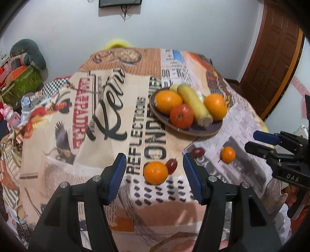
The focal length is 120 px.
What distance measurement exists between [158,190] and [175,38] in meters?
1.44

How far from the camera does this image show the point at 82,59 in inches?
38.19

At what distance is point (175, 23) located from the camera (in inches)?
36.62

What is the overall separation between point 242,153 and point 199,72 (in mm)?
359

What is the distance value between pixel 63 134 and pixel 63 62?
129.3 cm

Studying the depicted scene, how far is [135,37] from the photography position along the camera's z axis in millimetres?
991

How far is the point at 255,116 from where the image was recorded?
0.34 metres

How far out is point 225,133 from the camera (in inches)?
10.43

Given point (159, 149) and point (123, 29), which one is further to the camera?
point (123, 29)

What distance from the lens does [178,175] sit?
0.623 ft

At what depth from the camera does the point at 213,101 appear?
0.25 m

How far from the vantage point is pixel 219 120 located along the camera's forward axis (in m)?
0.27

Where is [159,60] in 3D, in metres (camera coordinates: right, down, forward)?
(0.020, -0.295, 0.487)

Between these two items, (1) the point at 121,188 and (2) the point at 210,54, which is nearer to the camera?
(1) the point at 121,188

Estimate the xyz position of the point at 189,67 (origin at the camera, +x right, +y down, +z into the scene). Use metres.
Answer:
(0.147, -0.245, 0.458)

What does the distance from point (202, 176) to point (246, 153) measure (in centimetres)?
25.0

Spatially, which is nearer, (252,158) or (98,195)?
(98,195)
